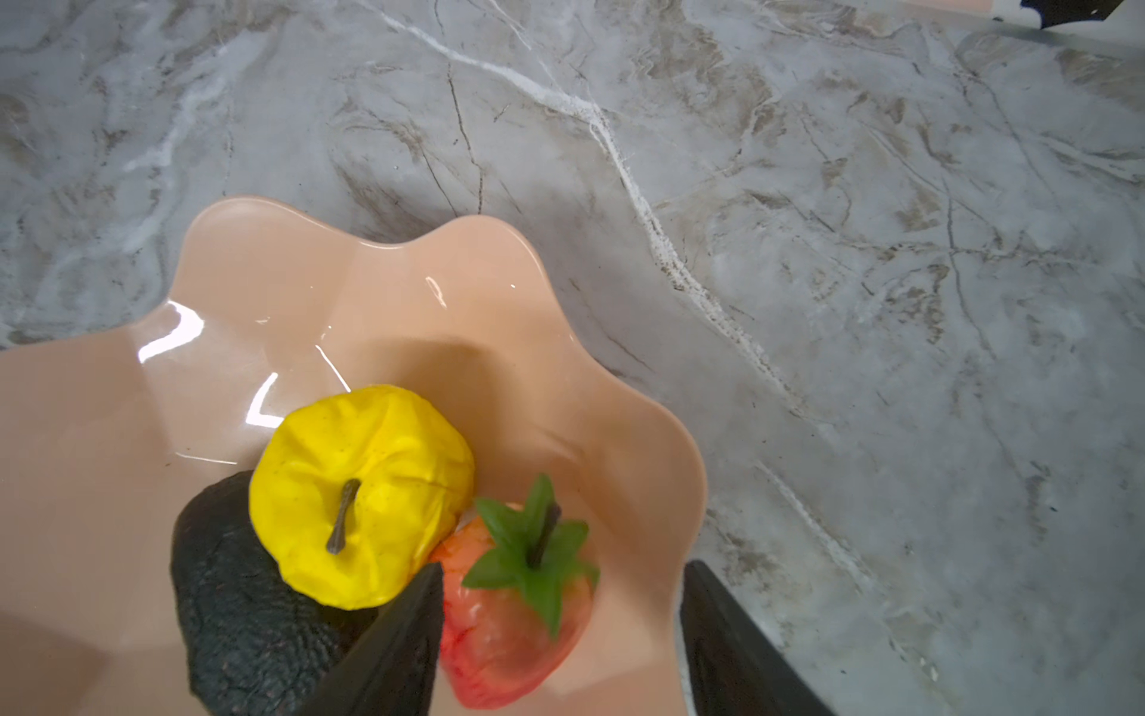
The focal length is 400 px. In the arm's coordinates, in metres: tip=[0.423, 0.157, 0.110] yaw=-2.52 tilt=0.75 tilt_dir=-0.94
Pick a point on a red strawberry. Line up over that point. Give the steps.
Red strawberry: at (507, 619)
Where the gripper would land: (561, 531)
Offset right in the picture ≈ -0.015 m
Offset up in the picture ≈ -0.016 m
Picture right, in the arm's axes = (cos(yaw), sin(yaw)) = (cos(-2.52), sin(-2.52)) = (-0.813, -0.582)
Picture up, in the arm's axes = (-sin(yaw), cos(yaw)) = (0.582, -0.813)
Move = offset right * picture right + offset up * picture up = -0.015 * (-0.813, -0.582) + (-0.016) * (0.582, -0.813) = (0.003, 0.022) m
Goal = tip + move = (0.423, 0.157) + (0.003, 0.022) = (0.426, 0.179) m
Length of the move = sqrt(0.003^2 + 0.022^2) = 0.022 m
Lined up to begin with (within 0.02 m)? 0.022 >= 0.02, so no
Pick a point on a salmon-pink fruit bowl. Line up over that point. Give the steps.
Salmon-pink fruit bowl: at (248, 248)
Where the gripper would land: (561, 531)
Offset right in the picture ≈ -0.109 m
Offset up in the picture ≈ 0.094 m
Picture right, in the arm's axes = (cos(yaw), sin(yaw)) = (cos(-2.52), sin(-2.52)) = (-0.813, -0.582)
Picture up, in the arm's axes = (-sin(yaw), cos(yaw)) = (0.582, -0.813)
Move = offset right * picture right + offset up * picture up = -0.109 * (-0.813, -0.582) + 0.094 * (0.582, -0.813) = (0.143, -0.013) m
Goal = tip + move = (0.423, 0.157) + (0.143, -0.013) = (0.566, 0.144) m
Length of the move = sqrt(0.143^2 + (-0.013)^2) = 0.144 m
Lined up to begin with (within 0.02 m)? 0.144 >= 0.02, so no
